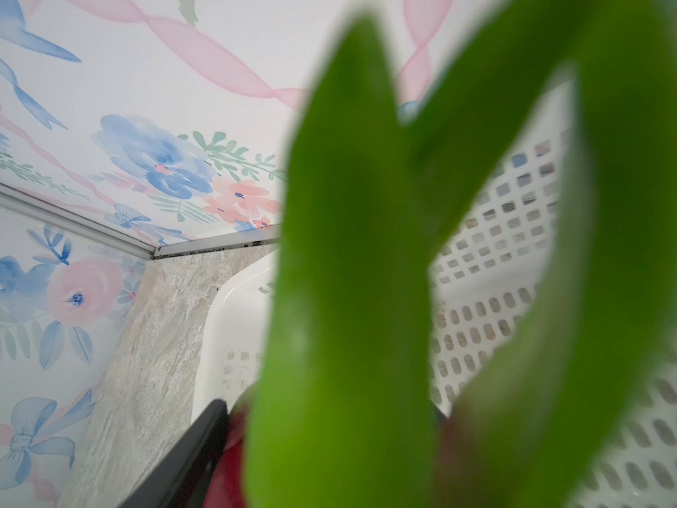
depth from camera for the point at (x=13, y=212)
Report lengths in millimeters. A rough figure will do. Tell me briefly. Around 503 millimeters.
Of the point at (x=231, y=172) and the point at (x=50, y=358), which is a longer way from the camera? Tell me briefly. The point at (x=50, y=358), by depth.
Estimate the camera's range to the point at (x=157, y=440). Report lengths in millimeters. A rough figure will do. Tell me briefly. Close to 394 millimeters.
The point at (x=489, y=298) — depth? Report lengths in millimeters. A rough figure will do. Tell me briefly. About 224 millimeters from the camera.
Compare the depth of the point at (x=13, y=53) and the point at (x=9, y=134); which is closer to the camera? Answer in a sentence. I'd say the point at (x=13, y=53).
